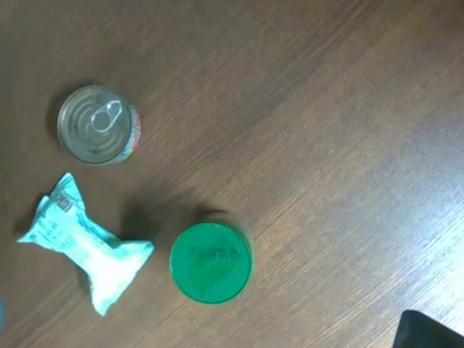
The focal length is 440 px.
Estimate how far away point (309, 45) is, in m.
0.408
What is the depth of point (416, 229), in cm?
39.3
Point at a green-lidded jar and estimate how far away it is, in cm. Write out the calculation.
Pixel: (211, 250)
Edge pixels: (169, 262), (252, 262)
Size in pixels = 252 - 169 = 83 px
True size ≈ 6.6 cm
Distance from the camera = focal length × true size / size in pixels = 440 × 6.6 / 83 = 35.0 cm
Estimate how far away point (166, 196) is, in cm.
43.7
